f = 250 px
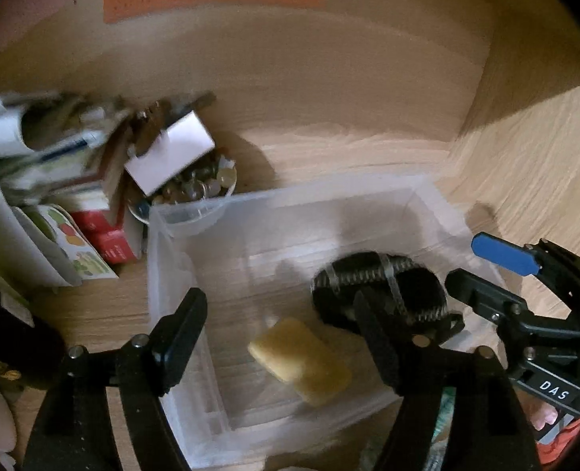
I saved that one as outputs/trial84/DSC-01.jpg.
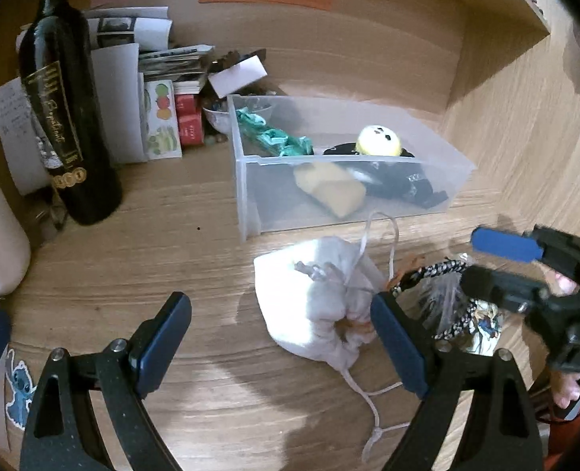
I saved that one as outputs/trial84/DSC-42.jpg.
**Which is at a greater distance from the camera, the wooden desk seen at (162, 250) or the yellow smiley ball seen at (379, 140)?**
yellow smiley ball

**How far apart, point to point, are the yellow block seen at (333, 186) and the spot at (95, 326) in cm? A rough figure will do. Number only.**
20

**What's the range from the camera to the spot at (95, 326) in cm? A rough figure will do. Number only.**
11

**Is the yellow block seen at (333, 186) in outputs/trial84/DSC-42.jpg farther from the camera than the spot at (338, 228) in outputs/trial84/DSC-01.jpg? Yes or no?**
No

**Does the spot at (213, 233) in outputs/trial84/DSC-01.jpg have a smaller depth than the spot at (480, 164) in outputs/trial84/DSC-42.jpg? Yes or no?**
Yes

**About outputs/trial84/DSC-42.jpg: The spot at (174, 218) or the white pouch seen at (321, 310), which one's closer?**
white pouch seen at (321, 310)

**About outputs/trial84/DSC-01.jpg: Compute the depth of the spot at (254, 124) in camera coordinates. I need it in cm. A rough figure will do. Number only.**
24

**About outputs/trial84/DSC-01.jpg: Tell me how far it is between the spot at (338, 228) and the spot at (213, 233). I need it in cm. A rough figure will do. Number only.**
12

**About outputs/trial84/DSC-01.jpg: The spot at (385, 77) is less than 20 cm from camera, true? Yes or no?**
No

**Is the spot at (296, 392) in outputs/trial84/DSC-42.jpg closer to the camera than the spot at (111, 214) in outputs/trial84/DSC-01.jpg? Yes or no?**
Yes

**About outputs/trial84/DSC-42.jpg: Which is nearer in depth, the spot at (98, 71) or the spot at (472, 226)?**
spot at (98, 71)

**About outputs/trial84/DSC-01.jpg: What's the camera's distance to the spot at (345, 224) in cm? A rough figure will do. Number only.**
24

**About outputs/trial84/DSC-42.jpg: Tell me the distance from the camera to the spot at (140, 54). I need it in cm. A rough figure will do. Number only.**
17

